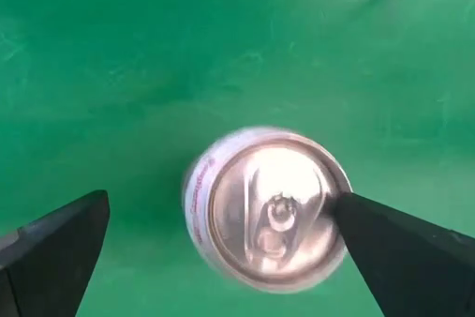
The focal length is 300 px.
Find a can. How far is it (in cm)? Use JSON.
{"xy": [264, 179], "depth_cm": 10.5}
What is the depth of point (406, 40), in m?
0.241
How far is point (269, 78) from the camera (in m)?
0.239
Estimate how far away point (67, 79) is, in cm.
22.9
